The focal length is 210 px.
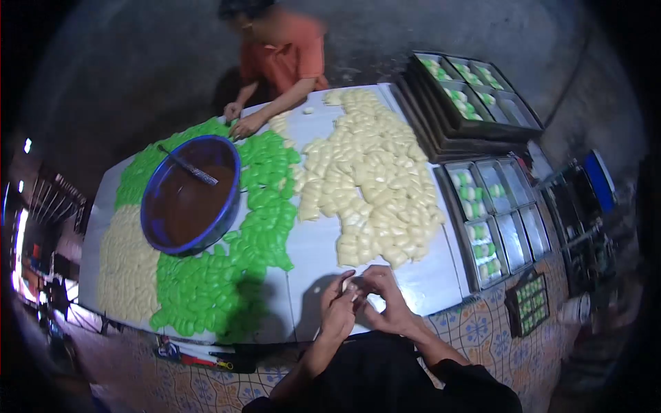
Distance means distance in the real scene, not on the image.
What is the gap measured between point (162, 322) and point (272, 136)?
2.647 ft

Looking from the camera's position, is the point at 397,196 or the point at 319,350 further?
the point at 397,196

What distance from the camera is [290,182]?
0.679 meters

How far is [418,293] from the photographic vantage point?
1.705ft

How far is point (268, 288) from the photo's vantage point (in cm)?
53.8

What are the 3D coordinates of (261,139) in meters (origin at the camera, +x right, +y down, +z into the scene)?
(-0.269, -0.267, 0.763)

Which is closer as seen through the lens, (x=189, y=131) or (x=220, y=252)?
(x=220, y=252)

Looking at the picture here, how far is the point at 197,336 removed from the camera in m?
0.472

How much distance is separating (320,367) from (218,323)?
0.364m

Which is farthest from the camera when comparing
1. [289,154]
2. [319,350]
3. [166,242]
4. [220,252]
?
[289,154]

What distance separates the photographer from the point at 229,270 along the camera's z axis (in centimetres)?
55.2

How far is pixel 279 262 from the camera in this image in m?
0.572

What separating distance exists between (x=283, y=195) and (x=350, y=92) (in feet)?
1.896

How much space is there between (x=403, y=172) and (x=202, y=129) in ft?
3.047

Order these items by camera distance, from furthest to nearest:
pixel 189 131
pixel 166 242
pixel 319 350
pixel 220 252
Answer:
pixel 189 131 > pixel 220 252 > pixel 166 242 > pixel 319 350

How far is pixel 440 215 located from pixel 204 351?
989 millimetres

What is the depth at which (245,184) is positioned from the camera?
2.263ft

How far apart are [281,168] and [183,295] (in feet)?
1.801

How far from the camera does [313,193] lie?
645 millimetres

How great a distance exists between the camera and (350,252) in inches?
22.49

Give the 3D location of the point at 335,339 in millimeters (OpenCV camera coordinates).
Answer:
(8, 236, 326)

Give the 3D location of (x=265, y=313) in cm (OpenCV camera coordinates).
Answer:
(-18.0, 29.0, 51.0)
